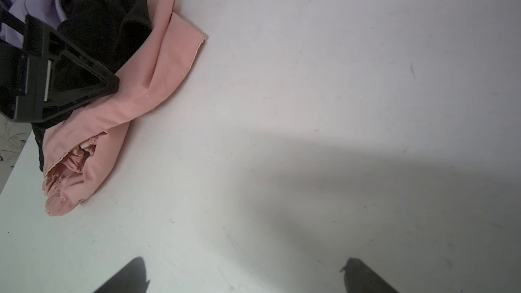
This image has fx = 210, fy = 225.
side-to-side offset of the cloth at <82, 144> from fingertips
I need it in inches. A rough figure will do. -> 7 in left.
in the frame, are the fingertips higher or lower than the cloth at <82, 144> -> In the frame, the fingertips appear lower than the cloth at <82, 144>.
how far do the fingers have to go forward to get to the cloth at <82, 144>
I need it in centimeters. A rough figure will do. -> 14 cm ahead.
